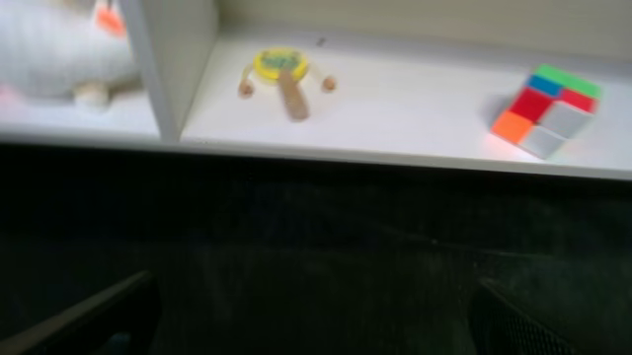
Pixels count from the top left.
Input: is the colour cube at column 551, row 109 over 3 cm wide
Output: yes
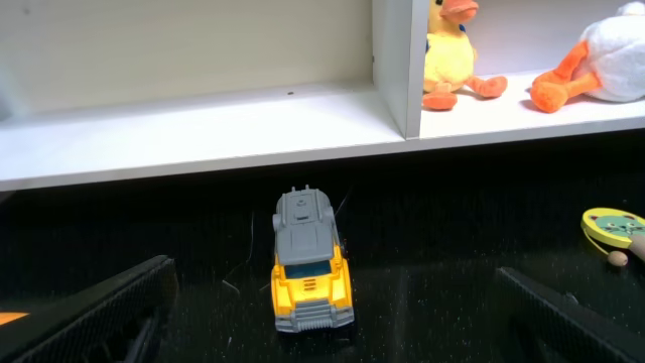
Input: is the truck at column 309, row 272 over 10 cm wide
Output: no
